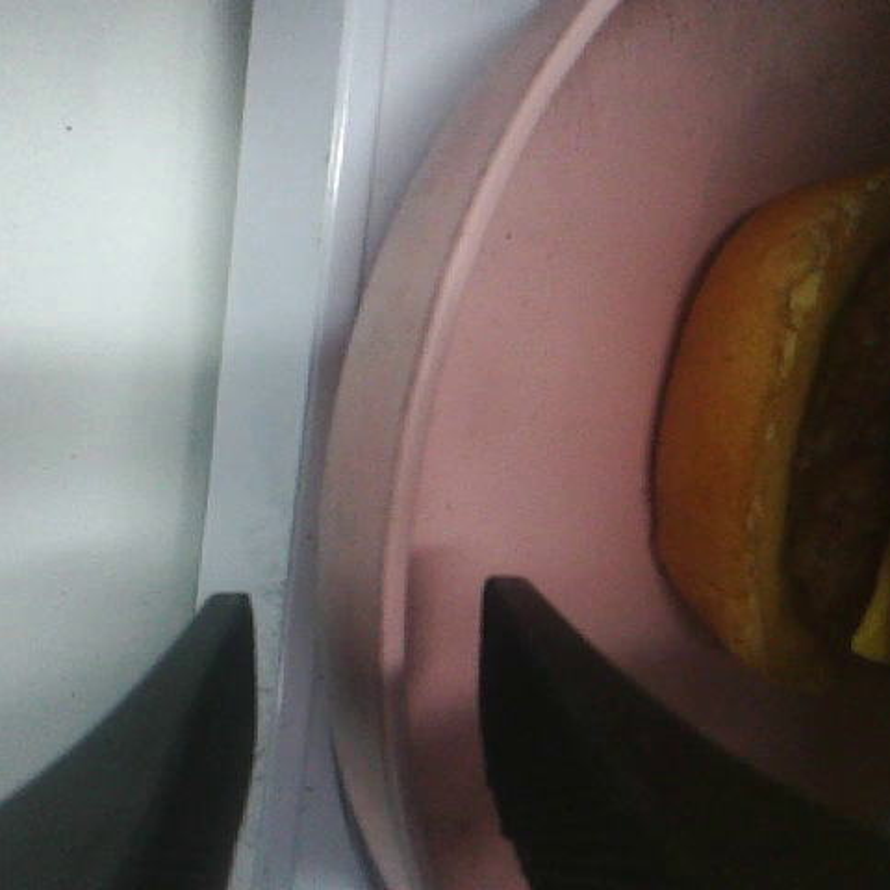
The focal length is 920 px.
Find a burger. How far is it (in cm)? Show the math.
Pixel: (762, 427)
Endpoints: (738, 659), (848, 178)
Apparent span = sqrt((848 - 738)^2 + (659 - 178)^2) = 493 px
True span ≈ 9.8 cm
Depth = focal length * true span / apparent span = 920 * 9.8 / 493 = 18.3 cm
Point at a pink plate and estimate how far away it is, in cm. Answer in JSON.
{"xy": [540, 279], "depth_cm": 16.4}
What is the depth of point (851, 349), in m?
0.171
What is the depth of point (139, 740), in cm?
8.2
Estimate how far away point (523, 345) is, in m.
0.165
